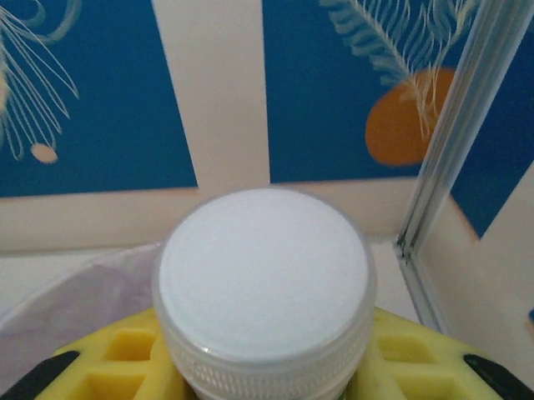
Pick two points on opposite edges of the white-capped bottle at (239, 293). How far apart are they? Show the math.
Physical size ~ 3.7 cm
Endpoints: (153, 293), (375, 293)
Size in pixels = 375 - 153 = 222 px
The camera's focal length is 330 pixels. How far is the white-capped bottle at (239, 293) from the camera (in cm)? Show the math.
Depth = focal length * physical size / size in pixels = 330 * 3.7 / 222 = 5.5 cm
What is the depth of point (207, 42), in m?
0.40
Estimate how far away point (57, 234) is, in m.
0.64
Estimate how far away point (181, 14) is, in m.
0.38
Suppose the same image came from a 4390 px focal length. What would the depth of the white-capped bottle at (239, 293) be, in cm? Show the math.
Depth = focal length * physical size / size in pixels = 4390 * 3.7 / 222 = 73.2 cm
